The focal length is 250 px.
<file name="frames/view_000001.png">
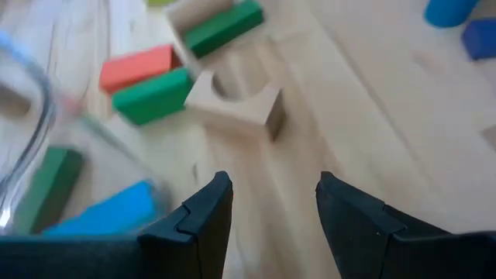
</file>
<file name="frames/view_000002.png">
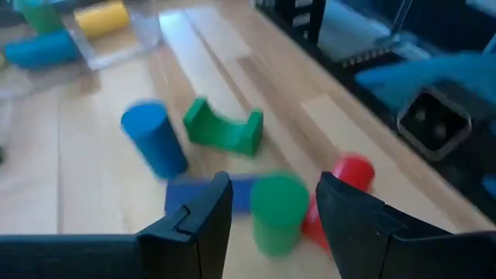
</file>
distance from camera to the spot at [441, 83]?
0.179 m.

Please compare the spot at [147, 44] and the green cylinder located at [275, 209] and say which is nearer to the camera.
The green cylinder located at [275, 209].

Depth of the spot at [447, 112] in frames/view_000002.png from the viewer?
0.171 m.

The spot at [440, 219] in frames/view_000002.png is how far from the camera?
0.173 m.

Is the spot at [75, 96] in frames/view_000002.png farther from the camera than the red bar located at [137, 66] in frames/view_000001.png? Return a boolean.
True

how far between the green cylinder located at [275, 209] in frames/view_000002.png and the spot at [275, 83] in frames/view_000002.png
0.175 m.

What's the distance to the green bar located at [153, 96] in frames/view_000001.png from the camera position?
0.184 m.

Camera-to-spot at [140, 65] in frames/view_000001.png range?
0.197 m.

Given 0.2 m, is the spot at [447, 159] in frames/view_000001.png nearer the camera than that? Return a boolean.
True

